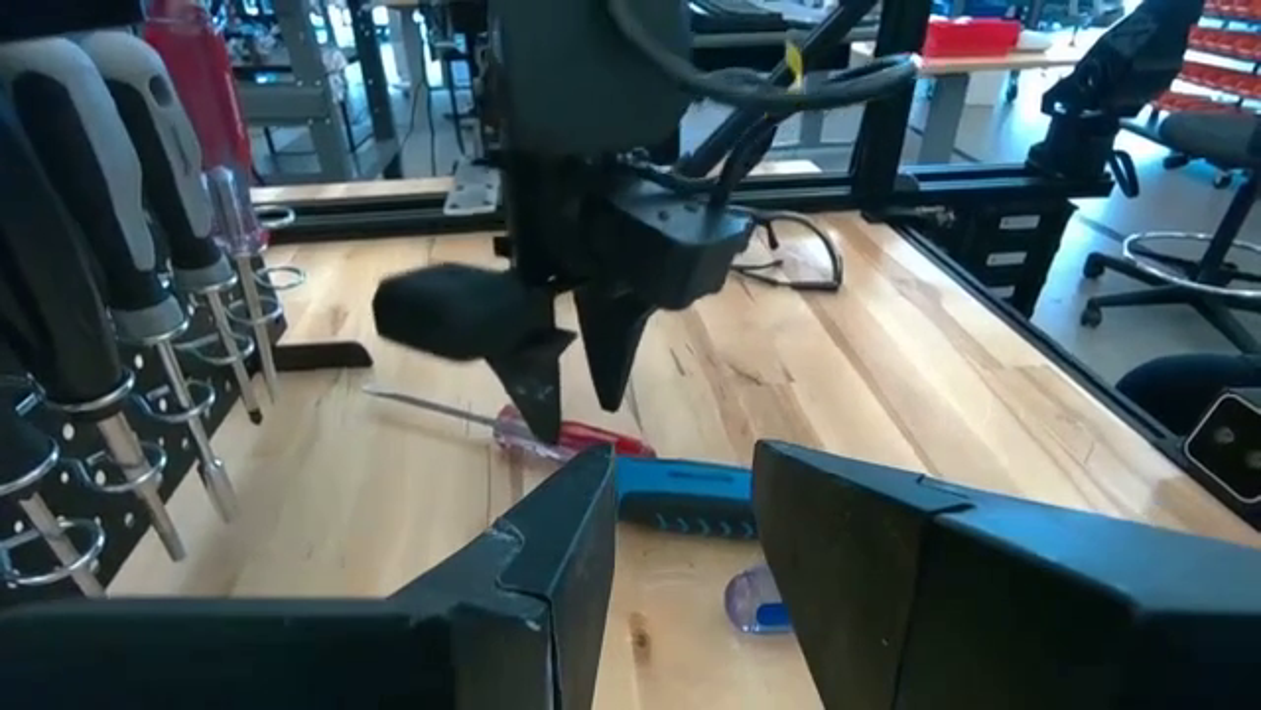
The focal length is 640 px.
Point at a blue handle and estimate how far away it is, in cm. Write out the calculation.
Location: (680, 496)
Opposite edges: (682, 533), (689, 460)
Size in the image = √((689 - 682)² + (533 - 460)²) = 73 px
Physical size ≈ 3.5 cm
Distance from the camera = focal length × physical size / size in the image = 640 × 3.5 / 73 = 30.7 cm
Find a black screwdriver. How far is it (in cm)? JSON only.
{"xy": [54, 328], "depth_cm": 19.4}
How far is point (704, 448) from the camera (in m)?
0.373
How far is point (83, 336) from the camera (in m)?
0.201
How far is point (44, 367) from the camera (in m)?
0.197
